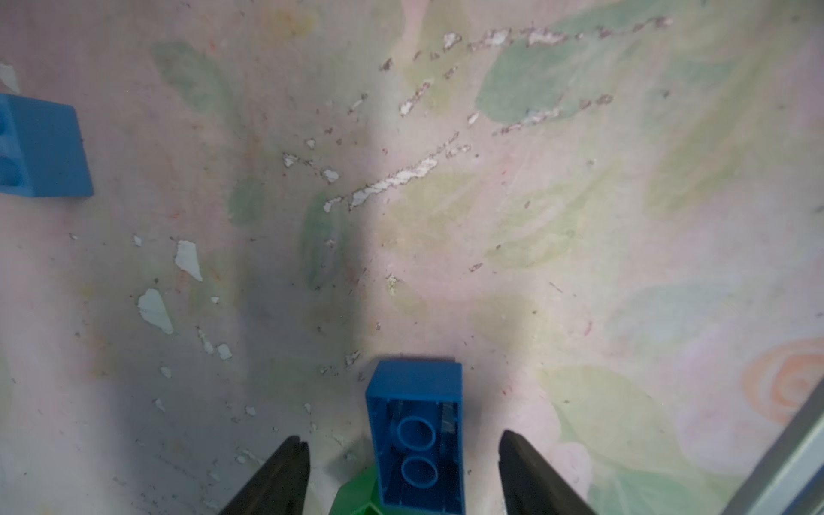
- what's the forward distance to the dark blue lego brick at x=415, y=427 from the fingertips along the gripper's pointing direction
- approx. 0.5 centimetres
